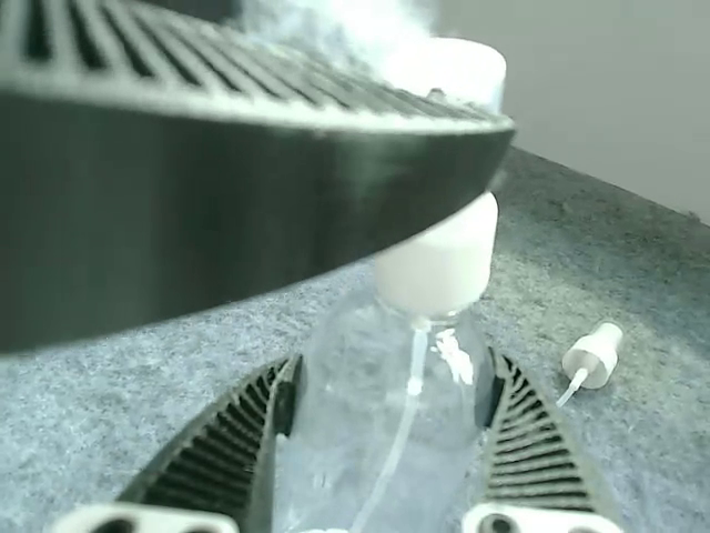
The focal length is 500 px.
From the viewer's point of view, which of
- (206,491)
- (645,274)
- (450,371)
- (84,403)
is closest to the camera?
(206,491)

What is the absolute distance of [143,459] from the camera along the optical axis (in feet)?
0.66

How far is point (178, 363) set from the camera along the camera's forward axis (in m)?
0.24

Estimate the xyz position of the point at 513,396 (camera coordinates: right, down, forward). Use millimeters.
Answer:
(32, 29, 110)

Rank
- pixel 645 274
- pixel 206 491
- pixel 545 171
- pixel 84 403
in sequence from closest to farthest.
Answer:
pixel 206 491 → pixel 84 403 → pixel 645 274 → pixel 545 171

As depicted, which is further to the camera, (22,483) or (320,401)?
(22,483)

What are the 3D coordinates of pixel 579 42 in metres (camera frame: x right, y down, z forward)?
(0.169, -0.179, 0.400)

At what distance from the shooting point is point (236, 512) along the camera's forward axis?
83 millimetres

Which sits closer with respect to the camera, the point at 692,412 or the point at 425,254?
the point at 425,254

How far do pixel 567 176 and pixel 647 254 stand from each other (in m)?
0.11

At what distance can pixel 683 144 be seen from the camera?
39.0 centimetres

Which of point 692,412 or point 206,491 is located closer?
point 206,491

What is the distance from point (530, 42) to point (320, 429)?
40.5 centimetres

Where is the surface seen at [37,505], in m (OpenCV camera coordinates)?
(-0.121, 0.087, 0.182)

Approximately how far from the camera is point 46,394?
0.21 meters

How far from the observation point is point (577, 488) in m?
0.08

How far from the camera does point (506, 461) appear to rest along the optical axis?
0.306 ft

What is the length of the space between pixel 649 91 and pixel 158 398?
0.40 meters

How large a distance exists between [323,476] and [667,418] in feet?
0.69

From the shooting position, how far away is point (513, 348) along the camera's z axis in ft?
0.90

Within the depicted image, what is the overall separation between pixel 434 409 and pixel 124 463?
149mm

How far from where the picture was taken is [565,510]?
80 mm

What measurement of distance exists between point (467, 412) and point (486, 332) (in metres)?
0.17
